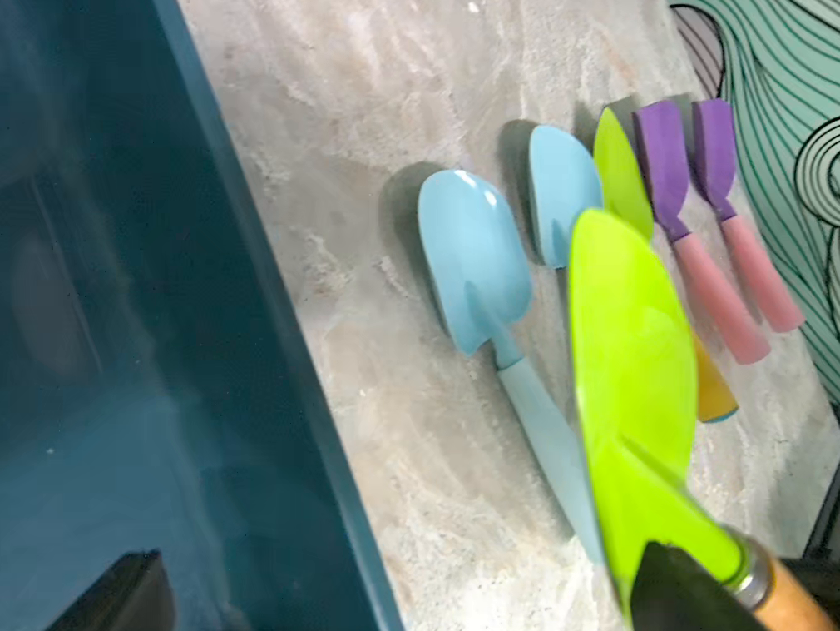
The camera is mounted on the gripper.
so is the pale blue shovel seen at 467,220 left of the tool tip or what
no
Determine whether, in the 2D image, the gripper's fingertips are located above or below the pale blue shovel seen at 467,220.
below
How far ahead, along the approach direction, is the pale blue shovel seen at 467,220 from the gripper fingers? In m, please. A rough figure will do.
about 0.21 metres
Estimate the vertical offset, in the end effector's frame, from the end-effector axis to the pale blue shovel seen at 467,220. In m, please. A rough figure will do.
0.03 metres down
